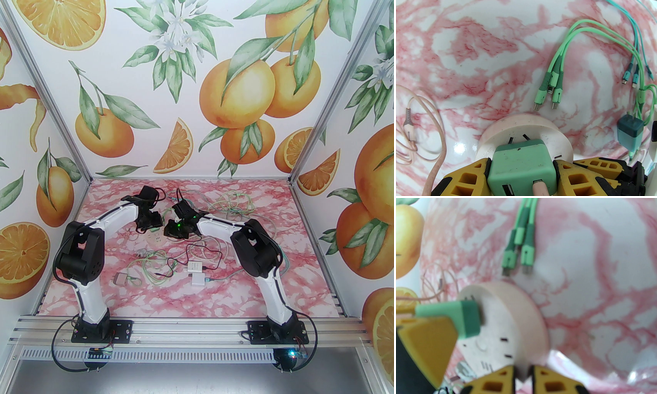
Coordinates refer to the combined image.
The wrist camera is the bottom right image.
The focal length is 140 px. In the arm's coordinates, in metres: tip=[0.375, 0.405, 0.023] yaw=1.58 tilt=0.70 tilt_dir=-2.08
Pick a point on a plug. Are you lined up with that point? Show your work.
Plug: at (466, 320)
Going straight down, the gripper lands at: (528, 373)
Gap right in the picture ≈ -0.034 m
Gap up in the picture ≈ 0.037 m
Picture right, in the arm's axes = (cos(yaw), sin(yaw)) = (cos(1.58), sin(1.58)) = (-0.009, 1.000)
Picture up, in the arm's axes = (-sin(yaw), cos(yaw)) = (-1.000, -0.009)
Move = gap right * picture right + gap up * picture up = -0.034 * (-0.009, 1.000) + 0.037 * (-1.000, -0.009) = (-0.037, -0.034) m
Goal = tip + move = (0.375, 0.405) + (-0.037, -0.034) = (0.338, 0.371) m
Distance to move = sqrt((-0.037)^2 + (-0.034)^2) = 0.050 m
Lined up (within 0.02 m)? 0.050 >= 0.02, so no
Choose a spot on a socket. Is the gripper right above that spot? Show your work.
Socket: at (515, 318)
Going straight down, the gripper lands at: (528, 373)
Gap right in the picture ≈ -0.007 m
Gap up in the picture ≈ 0.039 m
Picture right, in the arm's axes = (cos(yaw), sin(yaw)) = (cos(1.58), sin(1.58)) = (-0.009, 1.000)
Picture up, in the arm's axes = (-sin(yaw), cos(yaw)) = (-1.000, -0.009)
Move = gap right * picture right + gap up * picture up = -0.007 * (-0.009, 1.000) + 0.039 * (-1.000, -0.009) = (-0.039, -0.007) m
Goal = tip + move = (0.375, 0.405) + (-0.039, -0.007) = (0.336, 0.398) m
Distance to move = sqrt((-0.039)^2 + (-0.007)^2) = 0.040 m
Lined up (within 0.02 m)? 0.040 >= 0.02, so no
